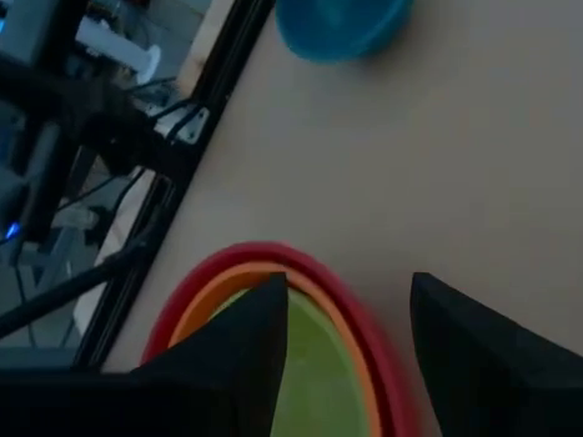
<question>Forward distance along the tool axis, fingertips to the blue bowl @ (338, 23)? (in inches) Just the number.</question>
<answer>14.4</answer>
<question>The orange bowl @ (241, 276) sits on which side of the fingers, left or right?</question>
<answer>left</answer>
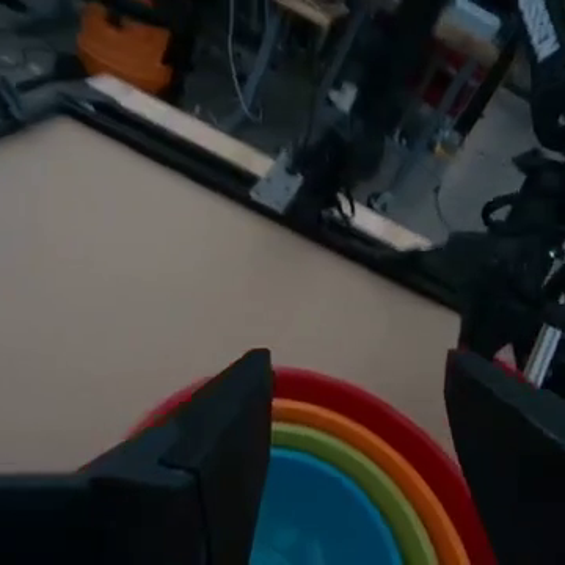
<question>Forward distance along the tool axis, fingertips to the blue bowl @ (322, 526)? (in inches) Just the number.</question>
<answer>6.8</answer>
